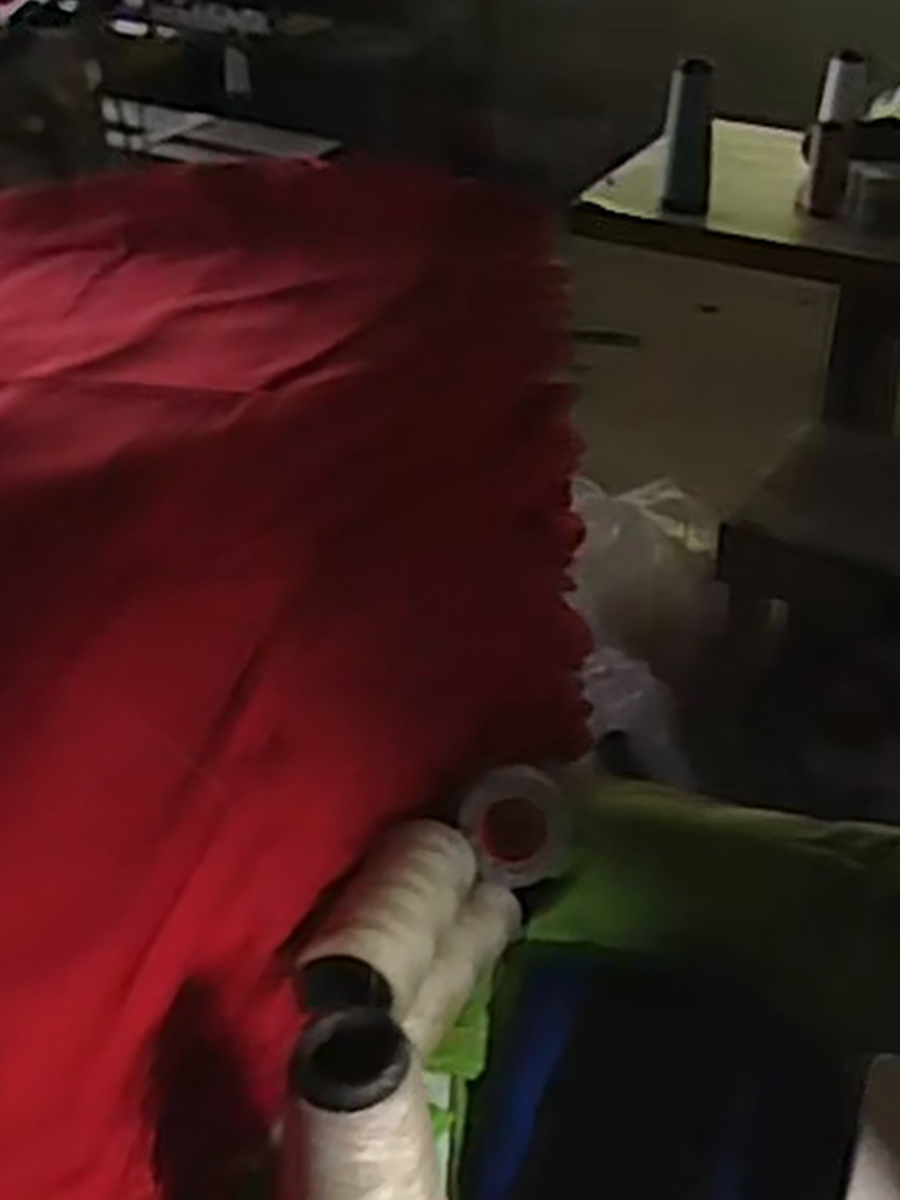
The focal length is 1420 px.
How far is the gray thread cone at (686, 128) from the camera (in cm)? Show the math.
Edges: (694, 56), (684, 220)
Actual span ~ 20.5 cm
Span in pixels = sqrt((694 - 684)**2 + (220 - 56)**2) = 164 px
Depth = focal length * actual span / span in pixels = 1420 * 20.5 / 164 = 177.5 cm
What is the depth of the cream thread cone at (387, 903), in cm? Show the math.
Edges: (305, 983), (466, 839)
Actual span ~ 10.3 cm
Span in pixels = sqrt((466 - 305)**2 + (983 - 839)**2) = 216 px
Depth = focal length * actual span / span in pixels = 1420 * 10.3 / 216 = 67.7 cm
